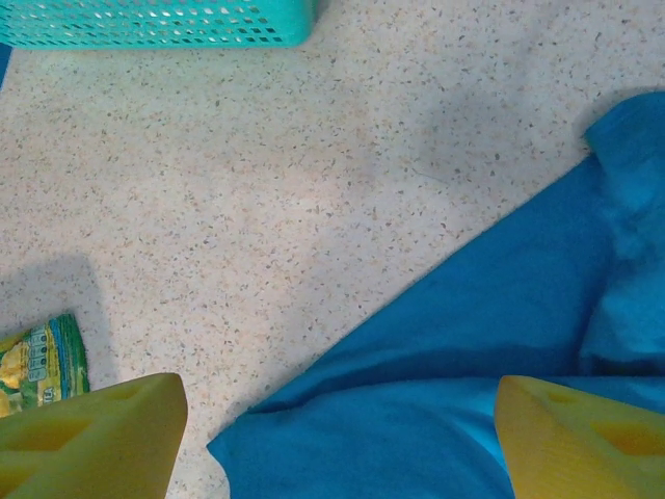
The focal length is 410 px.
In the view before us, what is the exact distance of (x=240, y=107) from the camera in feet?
1.017

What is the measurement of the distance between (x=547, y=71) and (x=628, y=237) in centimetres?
12.0

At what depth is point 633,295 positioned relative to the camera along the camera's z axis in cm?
21.8

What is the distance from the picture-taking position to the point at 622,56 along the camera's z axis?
0.844ft

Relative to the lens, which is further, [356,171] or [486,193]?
[356,171]

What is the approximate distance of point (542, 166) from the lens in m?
0.257

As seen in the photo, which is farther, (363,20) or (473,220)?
(363,20)

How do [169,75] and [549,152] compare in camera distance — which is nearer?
[549,152]

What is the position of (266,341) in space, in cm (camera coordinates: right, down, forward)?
(-4.5, 6.3, 27.7)

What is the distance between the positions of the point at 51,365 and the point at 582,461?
1.102 ft

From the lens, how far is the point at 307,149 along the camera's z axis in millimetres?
293

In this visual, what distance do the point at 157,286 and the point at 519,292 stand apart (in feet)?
0.822

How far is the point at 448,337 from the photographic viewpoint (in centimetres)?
24.9

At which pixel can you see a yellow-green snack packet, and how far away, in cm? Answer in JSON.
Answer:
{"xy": [42, 359], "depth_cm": 29.0}

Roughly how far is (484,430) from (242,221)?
0.208 meters

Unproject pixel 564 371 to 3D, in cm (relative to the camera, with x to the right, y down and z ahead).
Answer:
(13.5, 7.1, 23.3)

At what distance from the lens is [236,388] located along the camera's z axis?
27.6cm

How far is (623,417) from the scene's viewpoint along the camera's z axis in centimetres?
7.0
